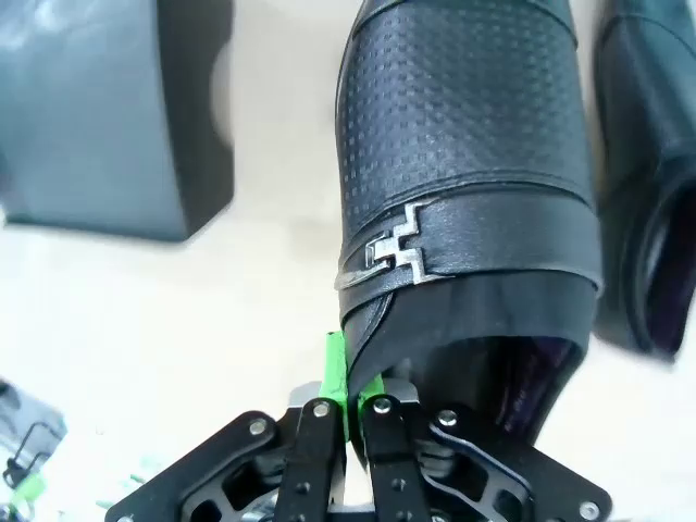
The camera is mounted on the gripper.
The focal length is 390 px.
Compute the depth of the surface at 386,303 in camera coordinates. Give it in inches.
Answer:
4.2 inches.
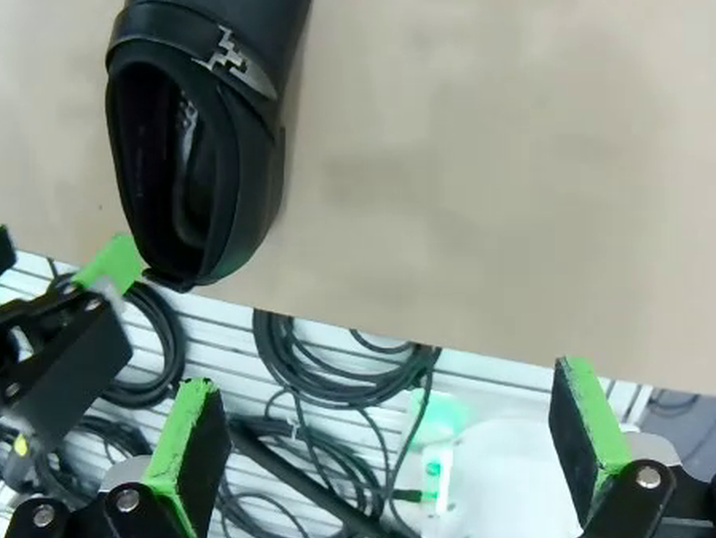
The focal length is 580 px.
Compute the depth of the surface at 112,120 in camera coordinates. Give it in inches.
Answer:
9.9 inches.
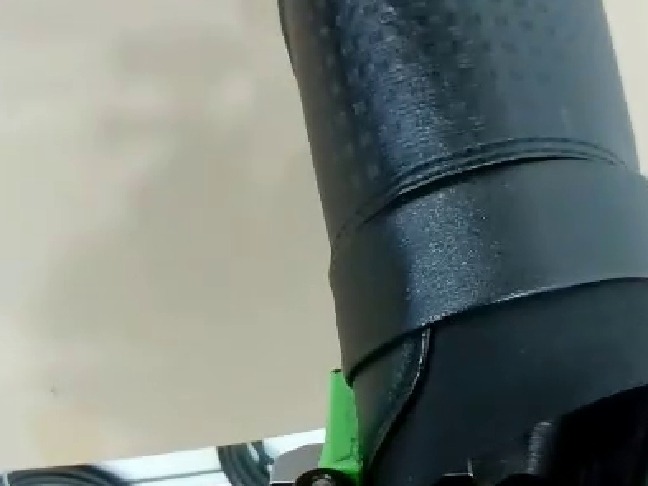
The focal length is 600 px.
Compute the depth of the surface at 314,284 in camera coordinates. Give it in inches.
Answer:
12.7 inches.
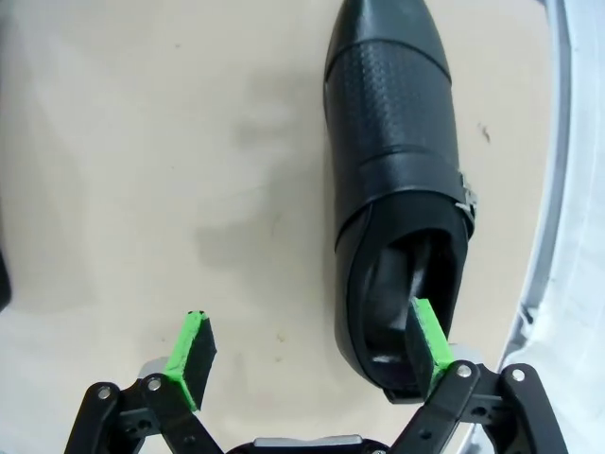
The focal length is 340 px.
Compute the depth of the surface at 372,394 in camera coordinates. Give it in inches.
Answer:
11.4 inches.
